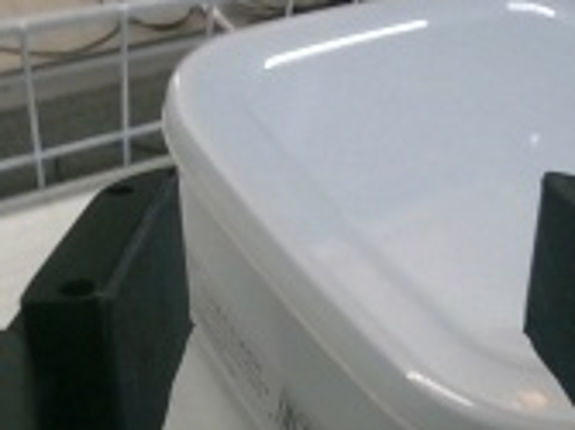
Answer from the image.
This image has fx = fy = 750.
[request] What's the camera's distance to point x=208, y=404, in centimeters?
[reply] 37.7
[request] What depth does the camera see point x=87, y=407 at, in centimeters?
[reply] 8.5
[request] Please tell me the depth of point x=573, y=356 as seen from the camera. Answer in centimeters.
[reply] 10.1
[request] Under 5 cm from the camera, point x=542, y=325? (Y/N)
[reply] N
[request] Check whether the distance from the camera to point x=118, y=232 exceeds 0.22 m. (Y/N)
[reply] N
